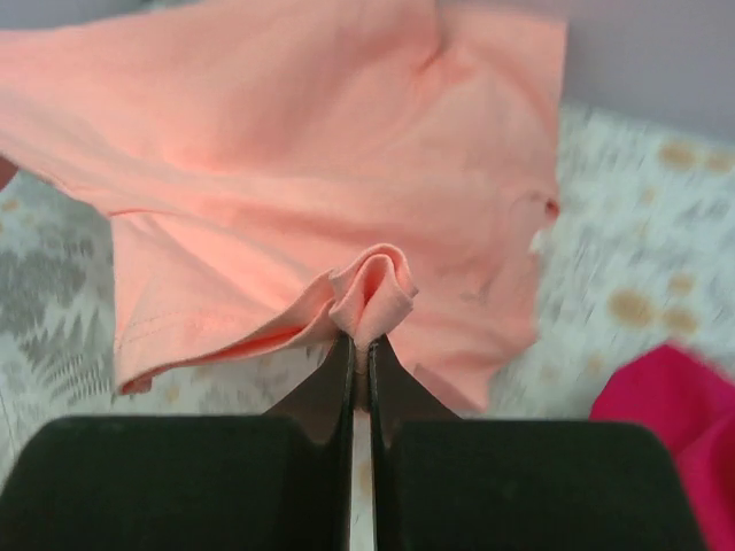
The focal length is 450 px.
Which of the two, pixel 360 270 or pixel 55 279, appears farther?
pixel 55 279

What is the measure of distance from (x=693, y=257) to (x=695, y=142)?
154mm

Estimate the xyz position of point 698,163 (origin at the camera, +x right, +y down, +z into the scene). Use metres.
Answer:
(0.355, -0.126, 0.479)

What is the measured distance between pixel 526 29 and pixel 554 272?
27.3 centimetres

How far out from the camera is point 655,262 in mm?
429

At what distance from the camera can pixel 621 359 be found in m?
0.388

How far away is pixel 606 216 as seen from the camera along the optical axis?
1.509 feet

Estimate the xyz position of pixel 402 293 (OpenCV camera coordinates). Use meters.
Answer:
(0.010, 0.004, 0.127)

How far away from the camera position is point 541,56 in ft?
1.575

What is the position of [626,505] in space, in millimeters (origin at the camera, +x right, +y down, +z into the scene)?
(17, 15, 30)

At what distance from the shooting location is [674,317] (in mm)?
400

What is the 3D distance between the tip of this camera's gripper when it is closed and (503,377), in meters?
0.281

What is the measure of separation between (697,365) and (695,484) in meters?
0.096

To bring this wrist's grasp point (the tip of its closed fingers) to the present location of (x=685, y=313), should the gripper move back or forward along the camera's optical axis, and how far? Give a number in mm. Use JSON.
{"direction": "forward", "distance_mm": 252}

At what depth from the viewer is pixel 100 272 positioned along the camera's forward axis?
504 millimetres

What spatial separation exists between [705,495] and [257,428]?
28.3 cm

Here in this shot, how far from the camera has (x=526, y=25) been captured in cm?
49.1

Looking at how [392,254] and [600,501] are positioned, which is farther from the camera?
[392,254]

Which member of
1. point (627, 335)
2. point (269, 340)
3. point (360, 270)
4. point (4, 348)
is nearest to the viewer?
point (360, 270)

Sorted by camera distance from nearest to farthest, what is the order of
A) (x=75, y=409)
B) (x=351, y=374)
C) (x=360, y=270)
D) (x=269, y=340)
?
(x=351, y=374) → (x=360, y=270) → (x=269, y=340) → (x=75, y=409)

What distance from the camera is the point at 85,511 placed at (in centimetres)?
3.0

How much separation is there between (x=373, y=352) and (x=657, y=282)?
0.404 m

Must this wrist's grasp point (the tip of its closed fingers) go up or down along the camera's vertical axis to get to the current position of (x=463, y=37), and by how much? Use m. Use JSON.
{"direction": "up", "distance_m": 0.289}

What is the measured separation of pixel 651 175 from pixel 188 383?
1.711 feet

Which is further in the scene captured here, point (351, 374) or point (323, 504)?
point (351, 374)

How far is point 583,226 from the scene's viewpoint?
45.7 centimetres

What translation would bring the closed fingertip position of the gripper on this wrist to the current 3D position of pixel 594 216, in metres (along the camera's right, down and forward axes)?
(0.234, -0.085, 0.313)
